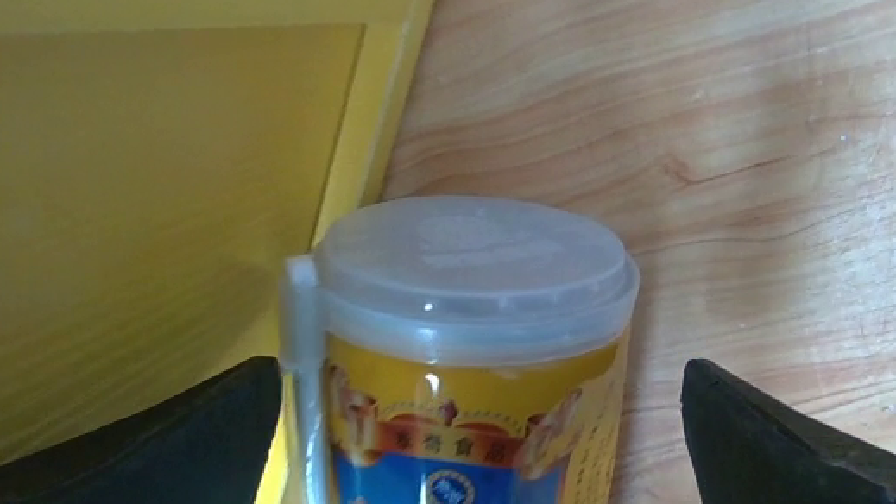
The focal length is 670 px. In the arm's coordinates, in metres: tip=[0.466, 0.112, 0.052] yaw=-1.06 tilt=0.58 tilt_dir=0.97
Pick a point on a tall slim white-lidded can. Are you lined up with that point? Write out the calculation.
Tall slim white-lidded can: at (461, 466)
Where the gripper would land: (478, 377)
Gap right in the picture: about 0.008 m (as if seen from straight overhead; perspective puts the point's pixel left of the landing spot)
Gap up in the picture: about -0.001 m
Picture right, in the arm's axes = (cos(yaw), sin(yaw)) = (cos(-1.06), sin(-1.06)) = (0.489, -0.872)
Picture up, in the arm's axes = (-sin(yaw), cos(yaw)) = (0.872, 0.489)
Move = gap right * picture right + gap up * picture up = 0.008 * (0.489, -0.872) + (-0.001) * (0.872, 0.489) = (0.003, -0.007) m
Target = tip + move = (0.466, 0.112) + (0.003, -0.007) = (0.469, 0.105) m
Distance to move = sqrt(0.003^2 + (-0.007)^2) = 0.008 m
Lined up (within 0.02 m)? 0.008 < 0.02, so yes
